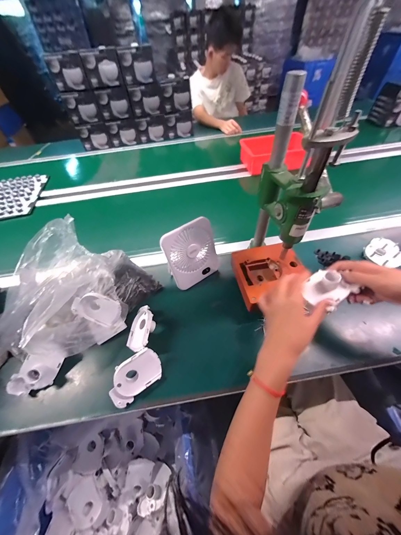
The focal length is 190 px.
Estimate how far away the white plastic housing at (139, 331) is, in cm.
44.7
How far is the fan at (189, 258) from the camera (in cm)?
50.1
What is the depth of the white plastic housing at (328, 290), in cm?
35.3
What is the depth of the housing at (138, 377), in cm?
38.1
